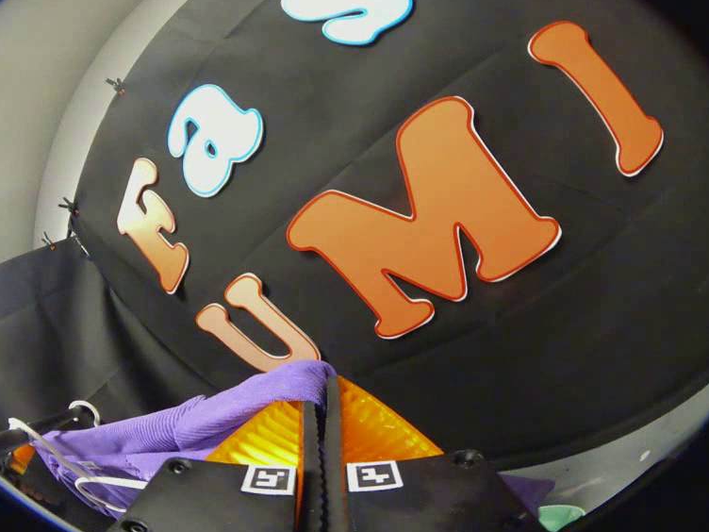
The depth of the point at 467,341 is 0.518 m.
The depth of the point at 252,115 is 0.456 m.
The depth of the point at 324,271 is 0.518 m.
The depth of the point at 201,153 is 0.509 m.
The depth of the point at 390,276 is 0.492 m.
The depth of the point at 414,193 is 0.432 m.
